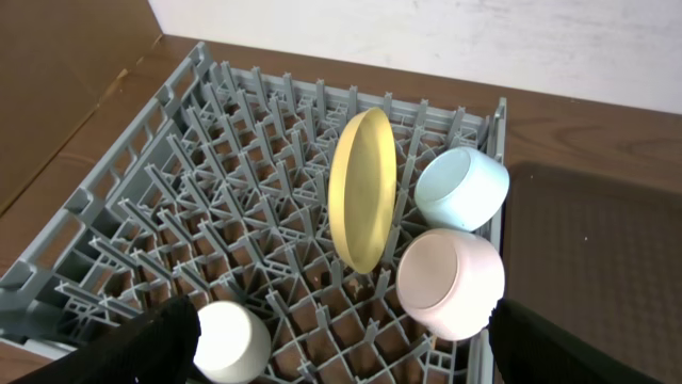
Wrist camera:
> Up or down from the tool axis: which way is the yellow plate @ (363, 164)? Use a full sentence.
In the tool frame, pointing straight at the yellow plate @ (363, 164) requires the gripper to move down.
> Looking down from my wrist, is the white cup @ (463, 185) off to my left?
No
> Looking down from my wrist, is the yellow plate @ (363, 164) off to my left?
No
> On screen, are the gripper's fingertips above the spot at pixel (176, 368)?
Yes.
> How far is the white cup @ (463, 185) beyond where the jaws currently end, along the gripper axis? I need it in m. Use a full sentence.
Measured along the approach axis, the fingertips are short of the white cup @ (463, 185) by 0.280 m.
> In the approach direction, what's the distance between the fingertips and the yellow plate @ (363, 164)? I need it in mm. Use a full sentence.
Projected onto the approach axis, the distance from the fingertips to the yellow plate @ (363, 164) comes to 309 mm.
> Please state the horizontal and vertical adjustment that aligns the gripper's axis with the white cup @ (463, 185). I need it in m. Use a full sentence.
To center the white cup @ (463, 185) on the tool axis, the gripper moves 0.133 m to the right and 0.091 m down.
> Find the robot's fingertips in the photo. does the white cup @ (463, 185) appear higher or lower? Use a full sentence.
In the photo, the white cup @ (463, 185) appears higher than the robot's fingertips.
